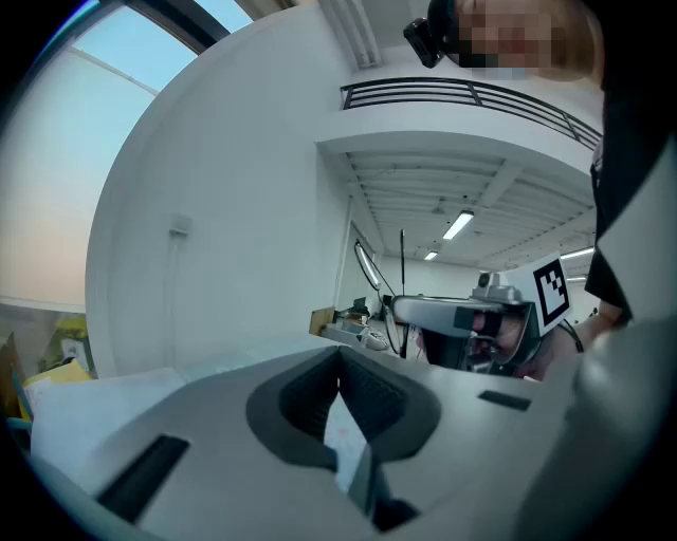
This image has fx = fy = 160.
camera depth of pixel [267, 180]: 91.7 cm.
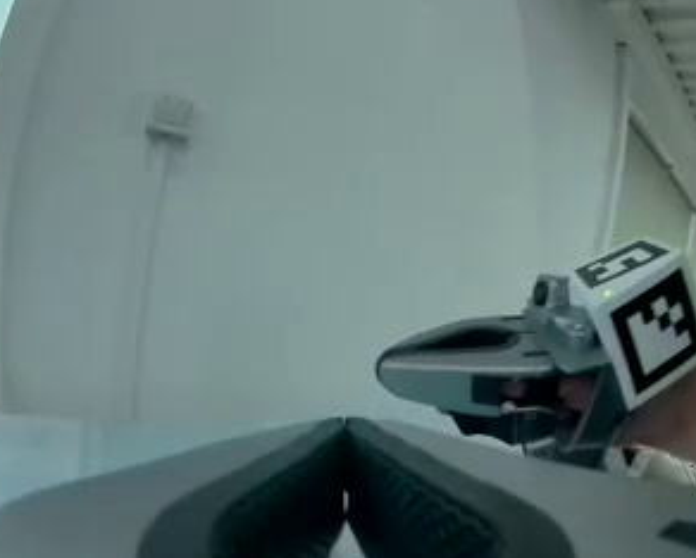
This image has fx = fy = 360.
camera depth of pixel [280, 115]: 73.3 cm.
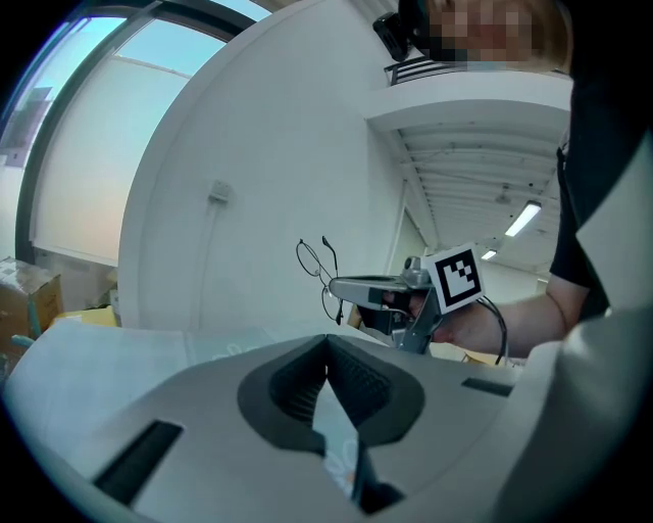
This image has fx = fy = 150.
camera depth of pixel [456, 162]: 139.8 cm.
